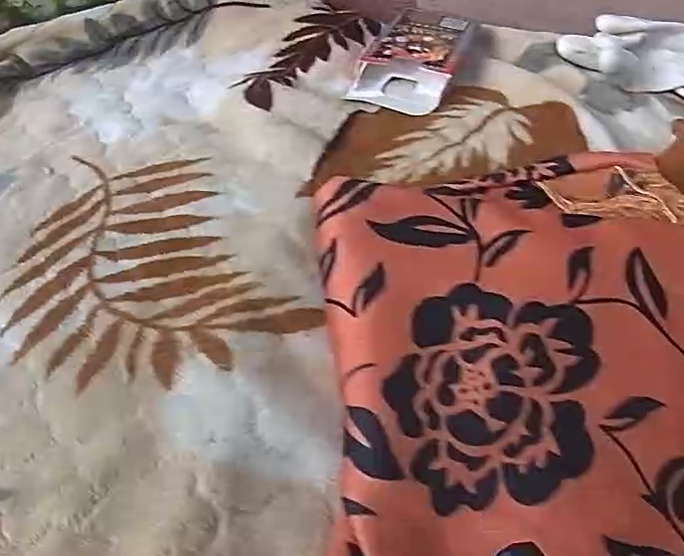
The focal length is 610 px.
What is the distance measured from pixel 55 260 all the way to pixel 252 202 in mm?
97

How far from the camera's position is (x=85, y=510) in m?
0.17

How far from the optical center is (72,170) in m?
0.32

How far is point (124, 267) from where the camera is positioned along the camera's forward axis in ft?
0.85

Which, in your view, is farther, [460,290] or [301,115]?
[301,115]

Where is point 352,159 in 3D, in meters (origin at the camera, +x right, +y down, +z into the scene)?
(0.006, -0.060, 0.307)

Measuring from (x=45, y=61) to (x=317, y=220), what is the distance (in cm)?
28.3

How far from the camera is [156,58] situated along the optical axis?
0.39 metres

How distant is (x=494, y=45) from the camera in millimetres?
395

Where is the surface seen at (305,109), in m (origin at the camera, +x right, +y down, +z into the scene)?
(-0.018, -0.096, 0.339)

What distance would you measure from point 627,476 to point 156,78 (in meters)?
0.35

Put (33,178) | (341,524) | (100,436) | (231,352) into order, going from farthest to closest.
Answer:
1. (33,178)
2. (231,352)
3. (100,436)
4. (341,524)

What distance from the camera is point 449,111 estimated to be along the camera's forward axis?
34.1cm

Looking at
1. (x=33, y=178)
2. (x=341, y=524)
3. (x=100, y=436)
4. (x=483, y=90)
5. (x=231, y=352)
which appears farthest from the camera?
(x=483, y=90)

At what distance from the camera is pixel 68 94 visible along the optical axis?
1.209ft

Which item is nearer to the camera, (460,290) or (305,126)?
(460,290)

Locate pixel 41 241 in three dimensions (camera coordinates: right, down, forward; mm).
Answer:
(-147, -22, 276)

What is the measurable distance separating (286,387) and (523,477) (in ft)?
0.29

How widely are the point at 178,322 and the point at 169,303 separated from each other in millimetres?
13

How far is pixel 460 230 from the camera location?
0.762ft

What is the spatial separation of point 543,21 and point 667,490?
36.1cm

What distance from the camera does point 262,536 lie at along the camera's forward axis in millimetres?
170

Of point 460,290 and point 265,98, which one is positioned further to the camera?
point 265,98
